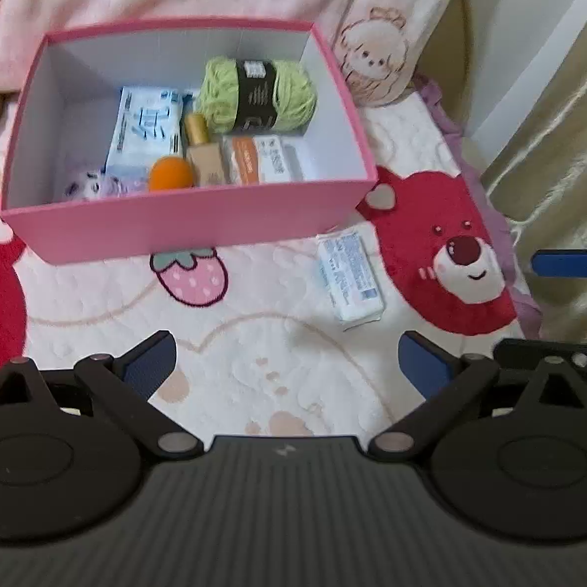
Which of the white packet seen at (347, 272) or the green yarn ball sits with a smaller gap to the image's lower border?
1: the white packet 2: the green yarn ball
1: the white packet
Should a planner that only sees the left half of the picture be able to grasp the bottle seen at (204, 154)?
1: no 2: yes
2: yes
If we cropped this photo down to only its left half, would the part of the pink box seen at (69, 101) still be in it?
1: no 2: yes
2: yes
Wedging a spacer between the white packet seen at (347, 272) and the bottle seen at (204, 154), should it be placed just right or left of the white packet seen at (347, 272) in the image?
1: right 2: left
2: left
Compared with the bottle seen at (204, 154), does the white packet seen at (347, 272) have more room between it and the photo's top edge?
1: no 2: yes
2: yes
